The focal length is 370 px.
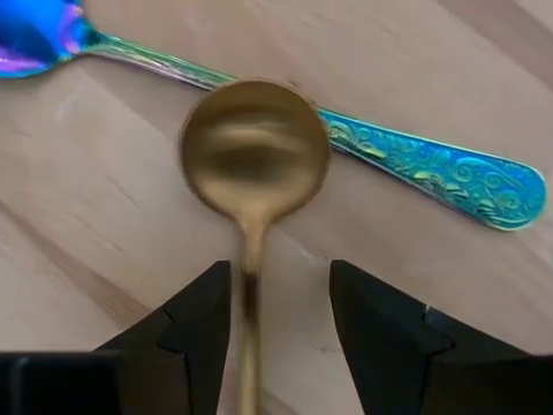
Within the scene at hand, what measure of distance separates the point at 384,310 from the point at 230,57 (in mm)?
79

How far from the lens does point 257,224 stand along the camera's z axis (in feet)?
0.34

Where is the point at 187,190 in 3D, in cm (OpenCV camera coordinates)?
(-2.6, -0.5, 10.7)

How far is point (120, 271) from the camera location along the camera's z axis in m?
0.11

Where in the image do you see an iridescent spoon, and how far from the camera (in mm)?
[426, 173], 108 mm

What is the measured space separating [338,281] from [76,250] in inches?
2.98

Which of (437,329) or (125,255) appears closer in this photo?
(437,329)

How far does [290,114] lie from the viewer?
99 millimetres

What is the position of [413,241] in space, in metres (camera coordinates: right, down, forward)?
(0.039, 0.010, 0.111)

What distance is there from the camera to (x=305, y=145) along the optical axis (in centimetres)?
10.1

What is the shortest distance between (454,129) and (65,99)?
113 mm

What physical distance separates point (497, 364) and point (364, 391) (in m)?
0.04

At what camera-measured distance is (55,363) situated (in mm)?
33

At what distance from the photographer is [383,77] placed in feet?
0.36

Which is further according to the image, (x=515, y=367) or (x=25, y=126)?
(x=25, y=126)

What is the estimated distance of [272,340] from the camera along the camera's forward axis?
109 mm

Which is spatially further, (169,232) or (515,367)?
(169,232)

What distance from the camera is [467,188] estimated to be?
0.11 meters

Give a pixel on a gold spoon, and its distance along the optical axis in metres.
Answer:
[254, 145], 0.100 metres
